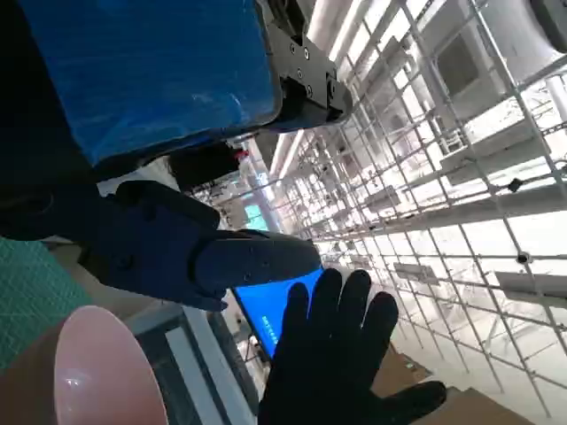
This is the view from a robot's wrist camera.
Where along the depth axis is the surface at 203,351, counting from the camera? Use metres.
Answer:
About 1.077 metres from the camera.
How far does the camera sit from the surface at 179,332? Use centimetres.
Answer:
108.1 centimetres, roughly.
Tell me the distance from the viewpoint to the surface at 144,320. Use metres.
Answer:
Approximately 1.075 metres.
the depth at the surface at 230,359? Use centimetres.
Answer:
118.1 centimetres or so.
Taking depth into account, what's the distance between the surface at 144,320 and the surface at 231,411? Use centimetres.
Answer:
Somewhere around 38.6 centimetres.
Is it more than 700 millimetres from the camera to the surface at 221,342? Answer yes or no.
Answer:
Yes.
